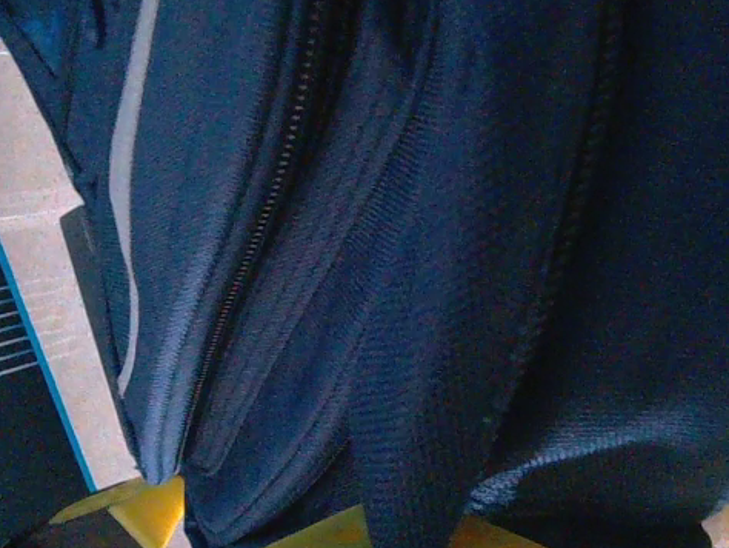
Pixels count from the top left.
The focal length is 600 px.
> Which is more close to camera, the surface at x=497, y=345 or the surface at x=686, y=77?
The surface at x=497, y=345 is nearer.
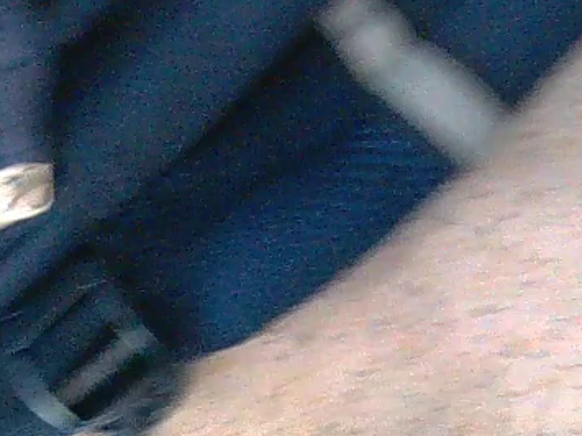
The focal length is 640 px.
> Which is more close to camera, the surface at x=169, y=53 or the surface at x=353, y=297?
The surface at x=169, y=53 is nearer.
